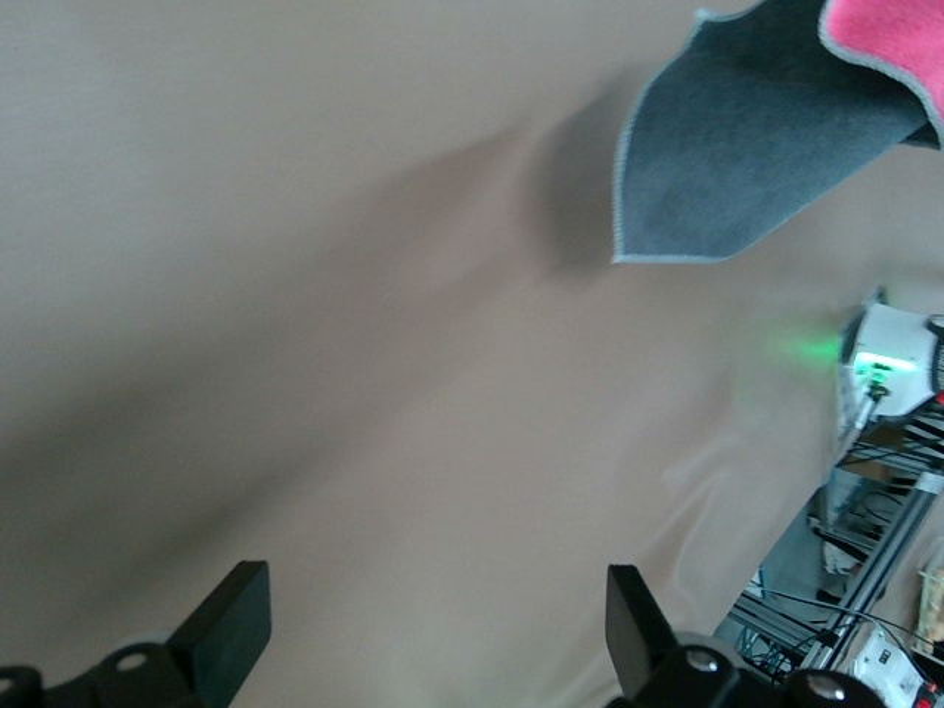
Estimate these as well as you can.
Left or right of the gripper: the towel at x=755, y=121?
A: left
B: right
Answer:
B
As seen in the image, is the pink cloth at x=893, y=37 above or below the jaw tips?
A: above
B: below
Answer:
A
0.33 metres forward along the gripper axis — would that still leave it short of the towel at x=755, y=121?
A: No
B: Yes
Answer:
A
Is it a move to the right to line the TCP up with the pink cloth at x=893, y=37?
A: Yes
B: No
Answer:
A
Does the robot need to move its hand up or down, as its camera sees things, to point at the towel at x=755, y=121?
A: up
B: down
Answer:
A
